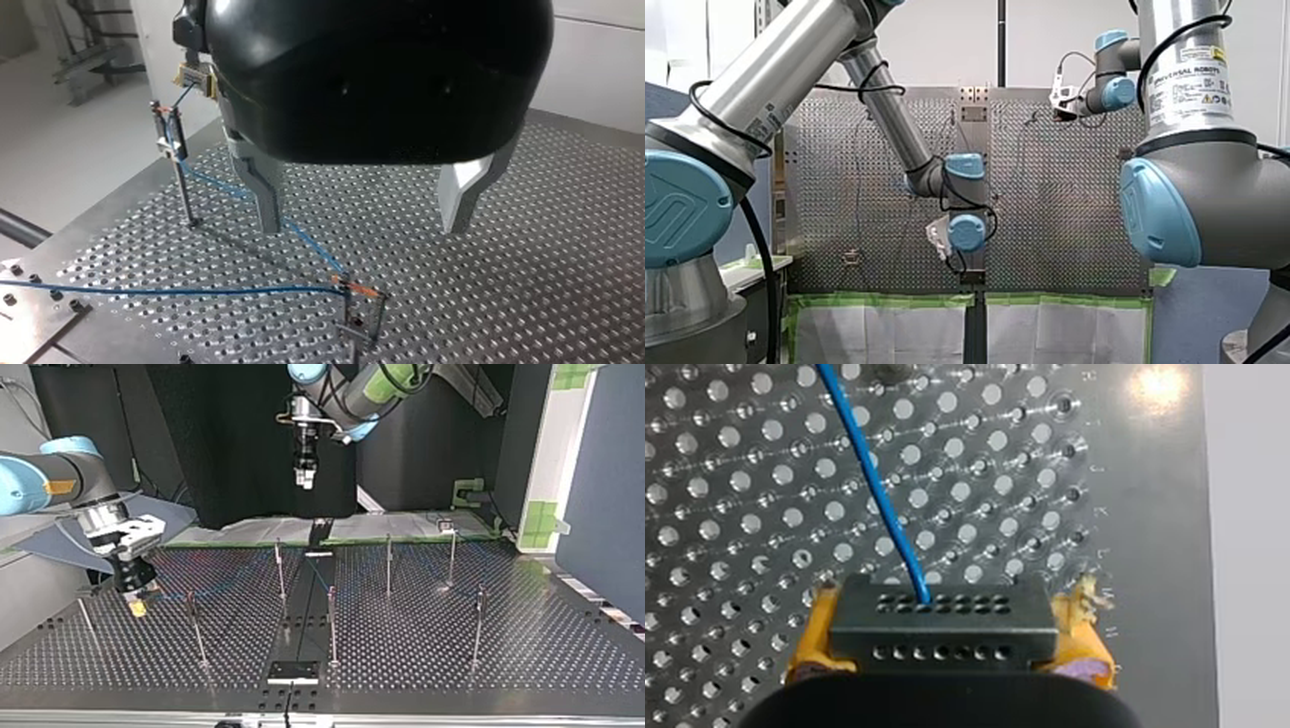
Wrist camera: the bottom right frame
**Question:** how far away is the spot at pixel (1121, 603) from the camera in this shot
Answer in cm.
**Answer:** 32.6 cm

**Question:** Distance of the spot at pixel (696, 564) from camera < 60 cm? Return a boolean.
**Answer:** true

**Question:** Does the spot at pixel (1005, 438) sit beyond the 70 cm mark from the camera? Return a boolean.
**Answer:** false

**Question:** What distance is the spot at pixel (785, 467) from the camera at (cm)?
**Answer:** 28.8 cm

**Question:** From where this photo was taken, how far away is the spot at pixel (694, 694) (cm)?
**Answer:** 30.6 cm

